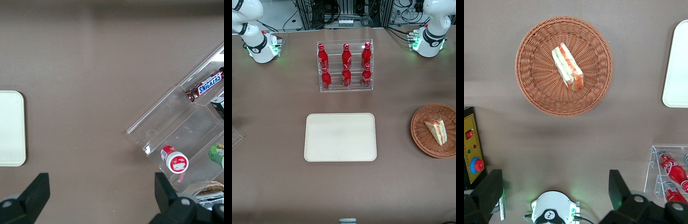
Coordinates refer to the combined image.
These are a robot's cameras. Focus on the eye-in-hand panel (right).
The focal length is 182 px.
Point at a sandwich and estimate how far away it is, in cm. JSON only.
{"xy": [568, 66], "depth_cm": 48.6}
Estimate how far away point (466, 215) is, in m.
0.09
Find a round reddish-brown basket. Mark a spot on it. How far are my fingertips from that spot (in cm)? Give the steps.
Where the fingertips would meet: at (557, 172), depth ≈ 16.3 cm
Round reddish-brown basket: at (537, 70), depth ≈ 59.0 cm
Forward = object depth - fingertip depth = 59.0 - 16.3 = 42.7 cm
Right of the fingertips ≈ -9.6 cm
Down from the fingertips ≈ -19.7 cm
Total distance = sqrt(forward^2 + right^2 + down^2) = sqrt(42.7^2 + (-9.6)^2 + (-19.7)^2) = 48.0 cm
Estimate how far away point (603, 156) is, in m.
0.68
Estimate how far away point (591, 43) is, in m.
0.55
